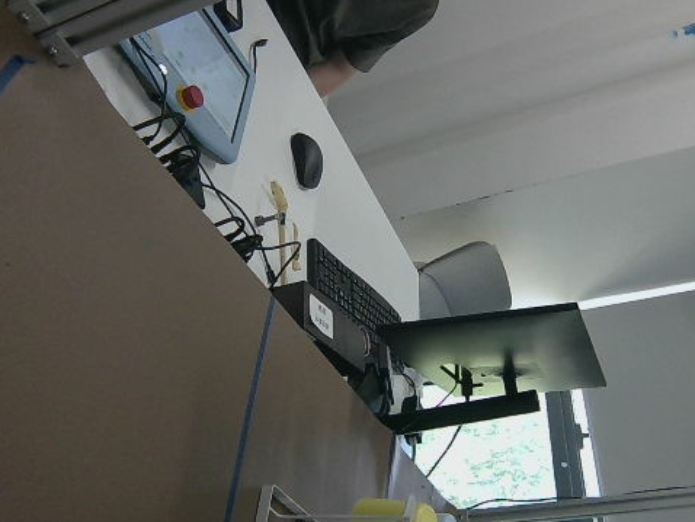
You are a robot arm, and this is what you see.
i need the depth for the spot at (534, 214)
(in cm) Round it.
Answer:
Its depth is about 244 cm.
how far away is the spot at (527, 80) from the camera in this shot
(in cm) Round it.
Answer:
It's roughly 246 cm from the lens.
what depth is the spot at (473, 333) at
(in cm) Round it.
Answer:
Roughly 107 cm from the viewpoint.
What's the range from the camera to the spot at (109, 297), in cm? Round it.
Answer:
59 cm or so.
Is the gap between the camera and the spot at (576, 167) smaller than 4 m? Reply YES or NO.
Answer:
YES.
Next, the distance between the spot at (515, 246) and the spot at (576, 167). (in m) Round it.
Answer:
roughly 0.41 m
